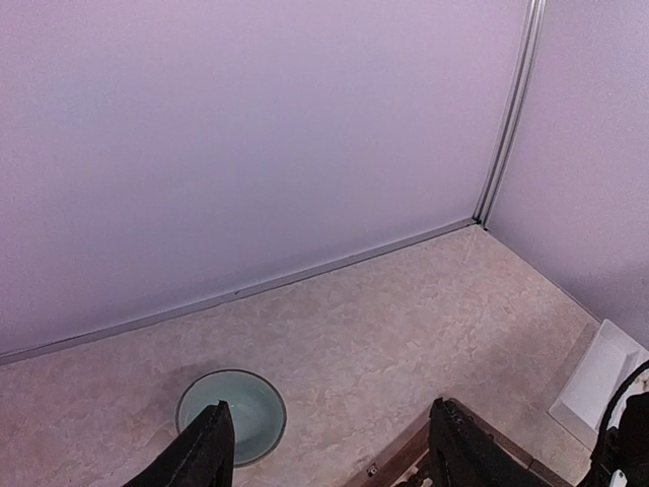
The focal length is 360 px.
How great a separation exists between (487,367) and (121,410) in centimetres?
52.7

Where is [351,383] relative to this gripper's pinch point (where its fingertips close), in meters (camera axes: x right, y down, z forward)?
(0.034, 0.137, 0.367)

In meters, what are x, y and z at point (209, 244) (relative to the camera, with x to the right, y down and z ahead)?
(-0.177, 0.000, 0.529)

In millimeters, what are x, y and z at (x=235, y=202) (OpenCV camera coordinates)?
(-131, -61, 513)

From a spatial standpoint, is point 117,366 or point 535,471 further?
point 117,366

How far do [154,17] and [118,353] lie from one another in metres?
0.451

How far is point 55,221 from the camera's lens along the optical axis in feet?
1.235

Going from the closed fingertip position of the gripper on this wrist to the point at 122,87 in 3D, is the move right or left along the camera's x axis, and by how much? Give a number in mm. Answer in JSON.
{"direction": "left", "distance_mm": 237}

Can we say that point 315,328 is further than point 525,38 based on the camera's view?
No

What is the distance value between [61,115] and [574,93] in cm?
88.5

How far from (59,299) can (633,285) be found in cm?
105.8

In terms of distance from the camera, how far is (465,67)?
0.588 meters

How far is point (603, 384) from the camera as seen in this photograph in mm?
451

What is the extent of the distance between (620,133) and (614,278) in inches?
12.07

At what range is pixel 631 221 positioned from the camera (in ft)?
1.774

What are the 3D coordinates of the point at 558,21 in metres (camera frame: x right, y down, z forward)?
(0.496, -0.474, 0.547)

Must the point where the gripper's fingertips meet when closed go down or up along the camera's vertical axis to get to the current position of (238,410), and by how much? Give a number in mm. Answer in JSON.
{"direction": "down", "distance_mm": 143}

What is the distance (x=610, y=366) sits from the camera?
47.8cm

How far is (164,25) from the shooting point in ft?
1.072

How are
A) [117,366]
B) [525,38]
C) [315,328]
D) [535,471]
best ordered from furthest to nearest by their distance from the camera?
[525,38] → [315,328] → [117,366] → [535,471]

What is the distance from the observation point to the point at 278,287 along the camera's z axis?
605 mm

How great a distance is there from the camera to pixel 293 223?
59.4cm

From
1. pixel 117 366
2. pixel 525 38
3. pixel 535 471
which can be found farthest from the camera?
pixel 525 38

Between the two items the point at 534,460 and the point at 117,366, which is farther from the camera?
the point at 117,366

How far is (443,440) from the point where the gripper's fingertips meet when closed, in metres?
0.033

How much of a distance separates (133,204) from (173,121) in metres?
0.124

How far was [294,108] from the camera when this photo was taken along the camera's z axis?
47.6cm
